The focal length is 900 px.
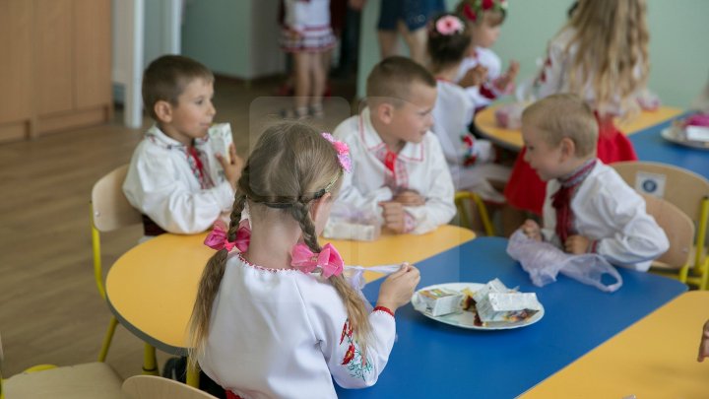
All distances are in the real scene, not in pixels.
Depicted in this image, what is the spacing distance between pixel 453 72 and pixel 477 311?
2.25 metres

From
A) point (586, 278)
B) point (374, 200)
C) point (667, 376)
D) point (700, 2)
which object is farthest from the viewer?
point (700, 2)

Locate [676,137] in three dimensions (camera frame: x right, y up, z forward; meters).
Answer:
(1.34, 0.26, 3.72)

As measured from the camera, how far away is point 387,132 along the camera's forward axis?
8.97 ft

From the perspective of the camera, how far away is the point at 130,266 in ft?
7.11

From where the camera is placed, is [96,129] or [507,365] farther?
[96,129]

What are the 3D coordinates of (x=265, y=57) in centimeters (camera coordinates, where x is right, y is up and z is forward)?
(-75, 119, 754)

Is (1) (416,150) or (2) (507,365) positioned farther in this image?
(1) (416,150)

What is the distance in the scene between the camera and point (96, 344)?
3135mm

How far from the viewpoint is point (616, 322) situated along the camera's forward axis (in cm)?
201

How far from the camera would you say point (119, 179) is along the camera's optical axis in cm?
260

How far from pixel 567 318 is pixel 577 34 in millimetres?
1967

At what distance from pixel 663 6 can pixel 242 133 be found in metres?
2.72

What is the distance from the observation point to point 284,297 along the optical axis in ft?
5.14

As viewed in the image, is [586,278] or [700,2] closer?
[586,278]

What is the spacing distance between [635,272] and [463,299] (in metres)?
0.57

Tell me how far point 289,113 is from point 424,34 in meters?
1.16

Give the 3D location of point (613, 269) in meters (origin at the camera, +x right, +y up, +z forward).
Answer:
(0.65, -0.18, 2.25)

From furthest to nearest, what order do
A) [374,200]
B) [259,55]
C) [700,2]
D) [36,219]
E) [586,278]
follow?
[259,55] → [700,2] → [36,219] → [374,200] → [586,278]

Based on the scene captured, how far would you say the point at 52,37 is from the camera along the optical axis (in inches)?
214

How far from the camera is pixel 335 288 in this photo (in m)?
1.63

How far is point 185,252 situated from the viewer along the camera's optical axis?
2289 mm

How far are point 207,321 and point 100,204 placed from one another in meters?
1.02
